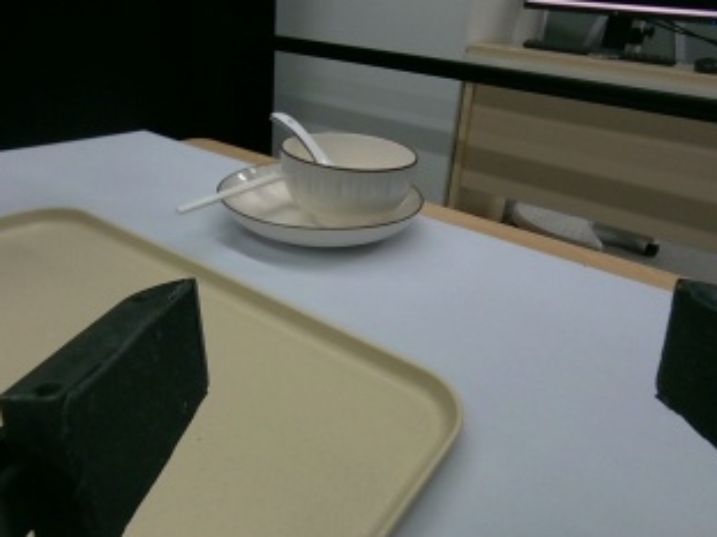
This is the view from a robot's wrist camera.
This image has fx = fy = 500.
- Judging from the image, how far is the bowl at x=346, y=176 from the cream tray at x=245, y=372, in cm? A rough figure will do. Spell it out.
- seventeen centimetres
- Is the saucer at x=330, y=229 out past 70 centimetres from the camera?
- no
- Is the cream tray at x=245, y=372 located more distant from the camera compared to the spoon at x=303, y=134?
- no
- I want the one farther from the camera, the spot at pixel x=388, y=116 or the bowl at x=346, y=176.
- the spot at pixel x=388, y=116
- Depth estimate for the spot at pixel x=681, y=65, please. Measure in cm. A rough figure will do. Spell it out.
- one hundred twenty-three centimetres
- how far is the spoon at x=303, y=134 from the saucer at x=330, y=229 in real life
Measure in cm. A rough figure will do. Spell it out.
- twelve centimetres
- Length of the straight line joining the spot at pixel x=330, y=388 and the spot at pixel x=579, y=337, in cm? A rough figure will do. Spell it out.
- seventeen centimetres
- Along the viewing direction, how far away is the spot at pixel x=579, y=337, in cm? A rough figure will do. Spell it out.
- thirty-two centimetres
